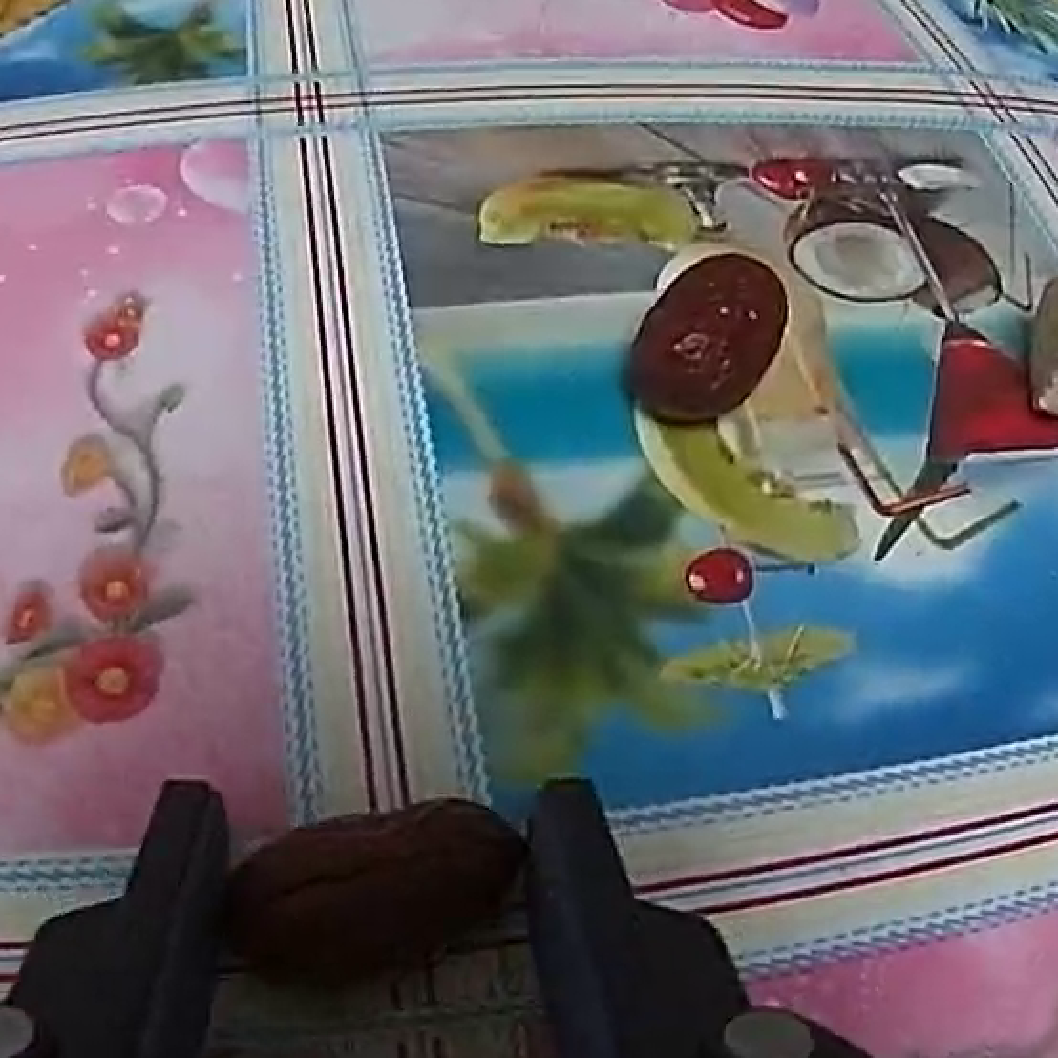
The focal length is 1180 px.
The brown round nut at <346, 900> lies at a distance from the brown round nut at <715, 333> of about 9.3 centimetres.
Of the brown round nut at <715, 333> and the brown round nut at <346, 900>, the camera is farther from the brown round nut at <715, 333>.
